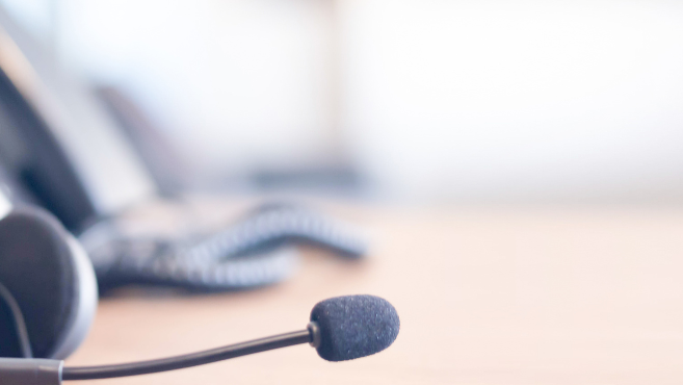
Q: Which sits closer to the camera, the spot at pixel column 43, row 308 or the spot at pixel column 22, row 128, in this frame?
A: the spot at pixel column 43, row 308
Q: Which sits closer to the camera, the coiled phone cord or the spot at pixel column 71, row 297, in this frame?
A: the spot at pixel column 71, row 297
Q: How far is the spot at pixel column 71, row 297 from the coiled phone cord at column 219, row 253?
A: 8.8 inches
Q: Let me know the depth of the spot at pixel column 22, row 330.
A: 12.7 inches
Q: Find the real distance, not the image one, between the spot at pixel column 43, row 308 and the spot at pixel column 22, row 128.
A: 11.3 inches
